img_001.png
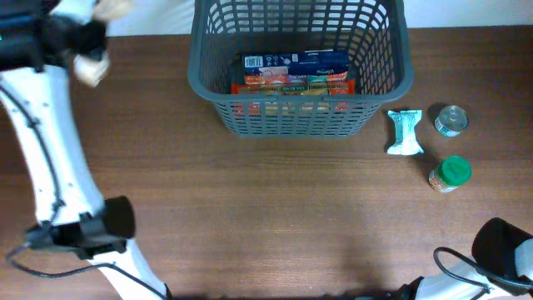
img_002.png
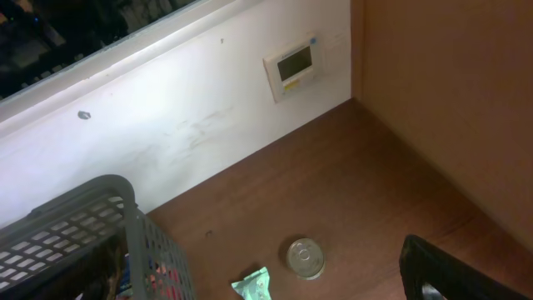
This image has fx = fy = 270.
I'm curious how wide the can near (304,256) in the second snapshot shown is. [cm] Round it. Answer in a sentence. The width of the can near (304,256) in the second snapshot shown is 8cm.
